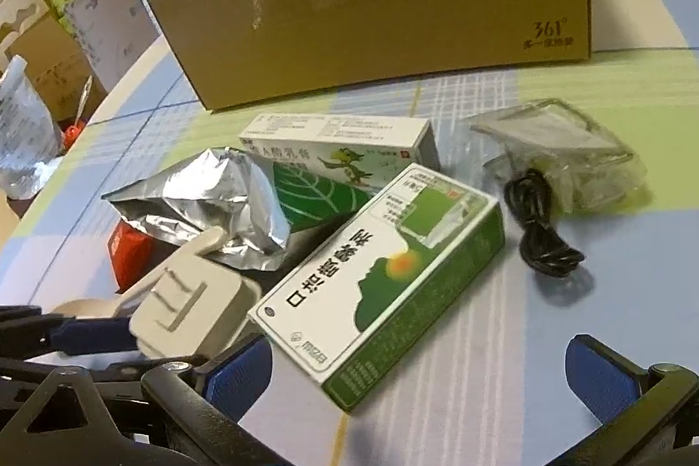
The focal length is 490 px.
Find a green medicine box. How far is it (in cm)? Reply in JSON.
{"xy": [381, 286], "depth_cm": 19.8}
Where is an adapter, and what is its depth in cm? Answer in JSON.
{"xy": [187, 300], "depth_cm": 21.5}
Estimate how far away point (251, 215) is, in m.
0.250
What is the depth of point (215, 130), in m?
0.381
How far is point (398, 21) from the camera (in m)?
0.323
